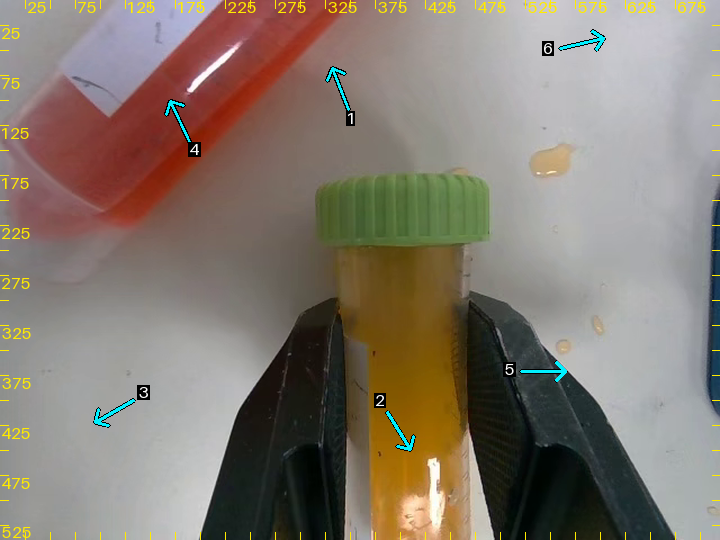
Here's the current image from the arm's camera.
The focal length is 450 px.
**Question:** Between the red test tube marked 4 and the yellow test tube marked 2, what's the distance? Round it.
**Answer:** 8 cm

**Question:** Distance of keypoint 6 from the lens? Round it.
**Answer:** 10 cm

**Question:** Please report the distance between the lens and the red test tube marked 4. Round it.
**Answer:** 7 cm

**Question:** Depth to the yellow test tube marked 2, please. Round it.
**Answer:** 8 cm

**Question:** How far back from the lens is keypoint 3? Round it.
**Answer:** 10 cm

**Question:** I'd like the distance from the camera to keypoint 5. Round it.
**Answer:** 7 cm

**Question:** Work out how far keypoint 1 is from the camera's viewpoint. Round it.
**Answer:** 9 cm

